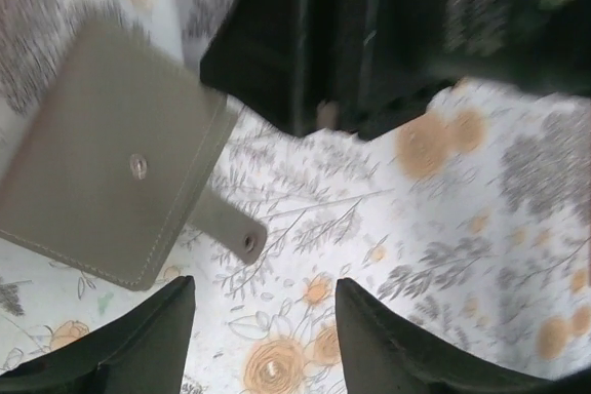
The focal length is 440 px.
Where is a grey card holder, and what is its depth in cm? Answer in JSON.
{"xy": [99, 193], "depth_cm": 19.3}
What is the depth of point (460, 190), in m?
0.307
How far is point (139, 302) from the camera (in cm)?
22.6
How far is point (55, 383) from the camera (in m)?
0.063
